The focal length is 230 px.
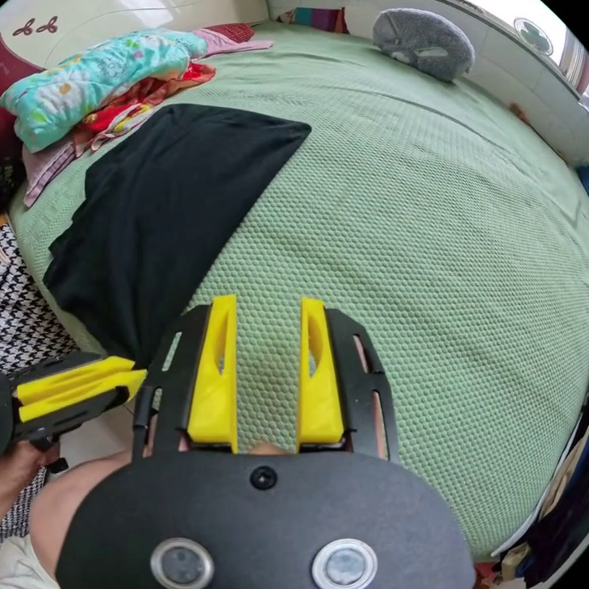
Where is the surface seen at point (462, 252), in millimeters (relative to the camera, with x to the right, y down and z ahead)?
(173, -44, 195)

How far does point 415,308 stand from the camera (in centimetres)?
17.5

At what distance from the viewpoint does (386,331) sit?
0.170 meters

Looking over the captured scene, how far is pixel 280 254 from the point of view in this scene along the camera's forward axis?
193 mm

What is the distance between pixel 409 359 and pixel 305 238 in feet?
0.438

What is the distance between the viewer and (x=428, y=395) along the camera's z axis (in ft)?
0.492

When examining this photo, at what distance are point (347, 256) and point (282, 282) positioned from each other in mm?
61

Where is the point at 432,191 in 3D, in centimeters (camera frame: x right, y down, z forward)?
(16.1, -11.9, 22.1)

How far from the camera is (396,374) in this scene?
6.22 inches

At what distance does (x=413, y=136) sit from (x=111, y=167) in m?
0.452

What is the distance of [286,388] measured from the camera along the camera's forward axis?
0.155 m

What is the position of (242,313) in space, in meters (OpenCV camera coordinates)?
(-0.041, 0.015, 0.175)

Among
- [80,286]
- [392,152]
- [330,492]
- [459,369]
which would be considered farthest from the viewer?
[392,152]

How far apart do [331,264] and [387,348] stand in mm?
83

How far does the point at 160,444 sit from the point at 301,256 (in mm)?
169

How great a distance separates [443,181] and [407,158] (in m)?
0.053

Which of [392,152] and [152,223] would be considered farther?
[392,152]

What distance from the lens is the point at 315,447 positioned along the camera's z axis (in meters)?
0.058

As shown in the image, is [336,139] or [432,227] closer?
[432,227]

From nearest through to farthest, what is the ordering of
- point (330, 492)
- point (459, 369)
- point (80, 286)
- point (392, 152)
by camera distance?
1. point (330, 492)
2. point (459, 369)
3. point (80, 286)
4. point (392, 152)

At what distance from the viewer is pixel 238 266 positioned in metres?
0.189

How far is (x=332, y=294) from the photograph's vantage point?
0.181 meters

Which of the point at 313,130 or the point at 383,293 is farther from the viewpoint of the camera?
the point at 313,130
